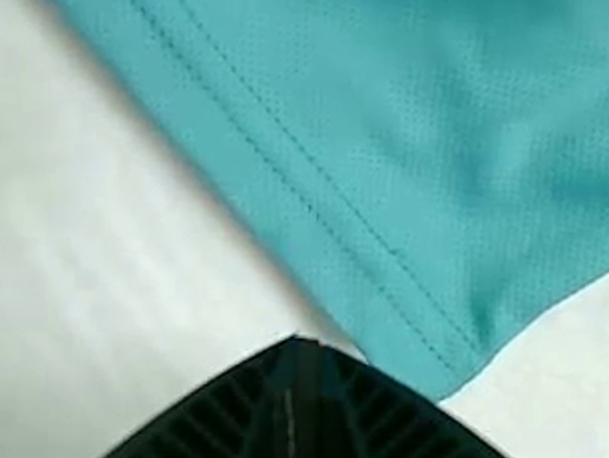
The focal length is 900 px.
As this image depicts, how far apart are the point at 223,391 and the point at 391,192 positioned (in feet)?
0.263

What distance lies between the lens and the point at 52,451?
0.222m

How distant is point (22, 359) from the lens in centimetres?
20.9

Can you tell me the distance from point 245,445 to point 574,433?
13.7 centimetres

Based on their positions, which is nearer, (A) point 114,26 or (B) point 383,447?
(B) point 383,447

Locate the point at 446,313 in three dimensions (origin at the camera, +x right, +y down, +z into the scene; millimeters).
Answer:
(31, 19, 196)

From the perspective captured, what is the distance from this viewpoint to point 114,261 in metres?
0.197

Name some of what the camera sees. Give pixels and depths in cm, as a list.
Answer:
- teal hem (385,297): 19.5 cm

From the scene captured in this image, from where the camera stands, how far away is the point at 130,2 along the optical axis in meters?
0.170

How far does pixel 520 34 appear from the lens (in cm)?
17.1

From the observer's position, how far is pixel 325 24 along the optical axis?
172 mm

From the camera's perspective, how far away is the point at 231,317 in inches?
8.02

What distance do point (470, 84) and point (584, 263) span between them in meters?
0.047

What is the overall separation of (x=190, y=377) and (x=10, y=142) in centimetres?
6.6

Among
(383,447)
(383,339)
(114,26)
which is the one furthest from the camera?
(383,339)

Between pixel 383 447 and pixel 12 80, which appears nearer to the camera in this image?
pixel 383 447

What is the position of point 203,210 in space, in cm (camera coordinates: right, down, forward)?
(-2.1, -0.4, 19.1)

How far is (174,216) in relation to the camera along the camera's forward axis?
192 mm
